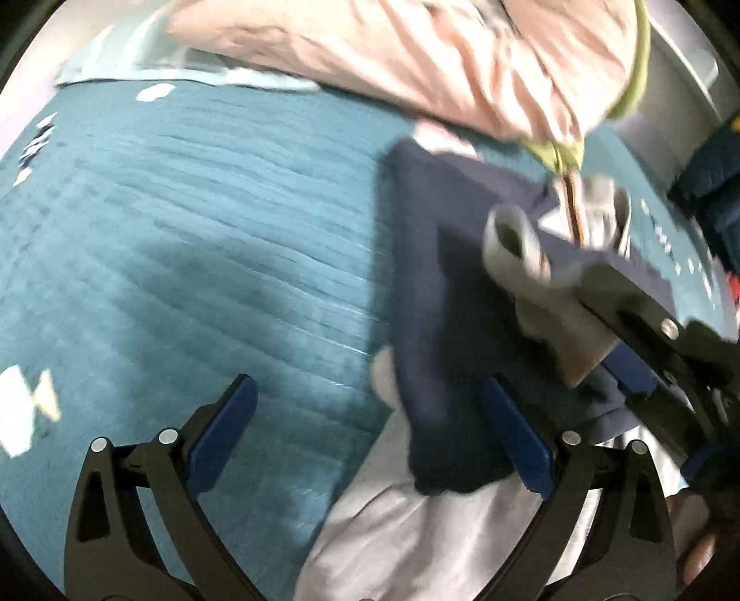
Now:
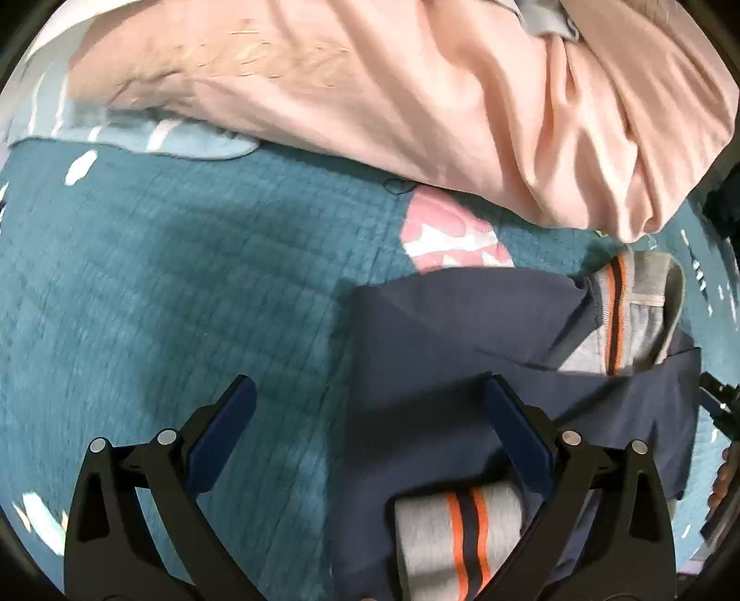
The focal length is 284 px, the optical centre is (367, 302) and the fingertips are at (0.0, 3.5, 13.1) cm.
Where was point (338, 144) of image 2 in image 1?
[382, 83]
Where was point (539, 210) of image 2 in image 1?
[498, 121]
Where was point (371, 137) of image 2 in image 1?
[400, 79]
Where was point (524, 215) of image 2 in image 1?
[490, 127]
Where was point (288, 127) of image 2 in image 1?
[352, 70]
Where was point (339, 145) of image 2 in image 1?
[382, 83]
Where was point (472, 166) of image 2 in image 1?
[457, 94]
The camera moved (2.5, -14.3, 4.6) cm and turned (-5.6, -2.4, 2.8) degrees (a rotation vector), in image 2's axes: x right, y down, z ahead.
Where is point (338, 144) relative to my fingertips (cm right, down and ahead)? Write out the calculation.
In image 1: (382, 83)
Lens distortion: too large to triangulate
Depth by eye ≈ 14.5 cm
Right of the camera ≈ -1.7 cm
Down from the camera ≈ -9.1 cm
Offset = (right, down, depth) - fingertips = (-1.7, -9.1, 14.5) - (0.0, 3.5, 13.1) = (-1.7, -12.6, 1.4) cm
Between the fingers? no
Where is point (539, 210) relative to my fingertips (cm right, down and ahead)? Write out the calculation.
In image 1: (498, 121)
Lens distortion: too large to triangulate
Depth by eye ≈ 14.2 cm
Right of the camera ≈ 10.4 cm
Down from the camera ≈ -5.6 cm
Offset = (right, down, depth) - fingertips = (10.4, -5.6, 14.2) - (0.0, 3.5, 13.1) = (10.4, -9.1, 1.1) cm
Between the fingers? no
